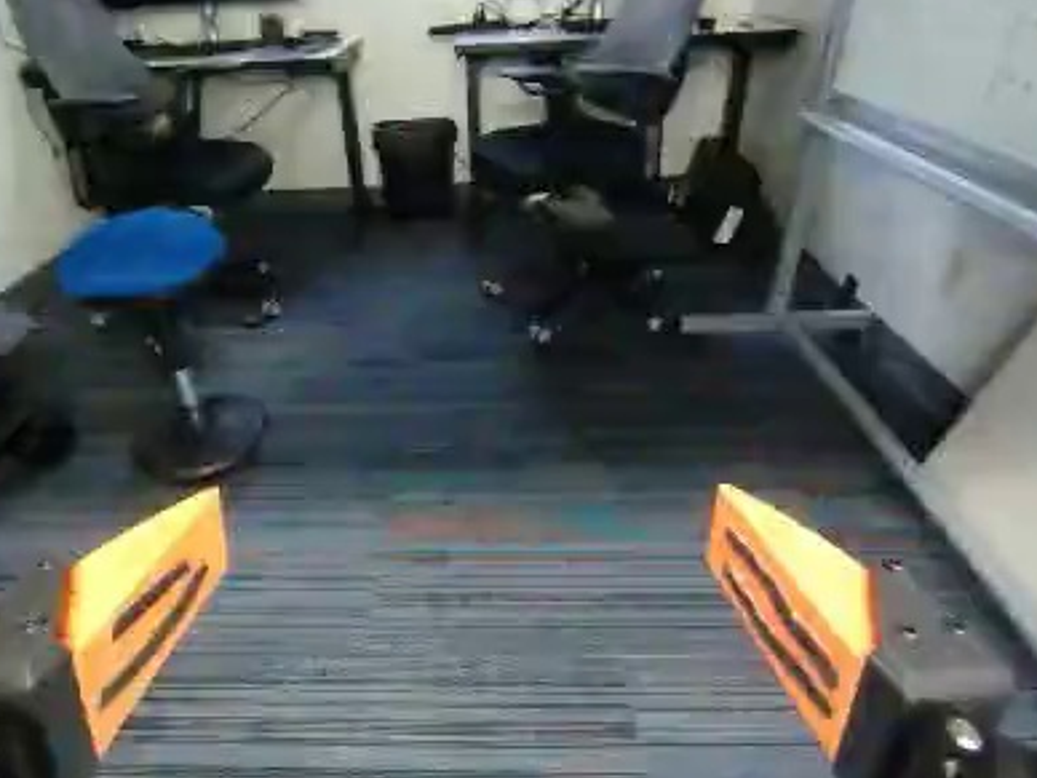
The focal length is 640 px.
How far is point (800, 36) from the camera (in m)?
2.283
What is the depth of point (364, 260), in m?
2.603
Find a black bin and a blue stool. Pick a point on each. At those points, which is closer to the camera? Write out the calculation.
Black bin: at (418, 148), depth ~ 285.7 cm
Blue stool: at (126, 268), depth ~ 124.8 cm
Compare the depths: 124.8 < 285.7
Closer: blue stool
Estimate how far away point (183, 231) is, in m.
1.366
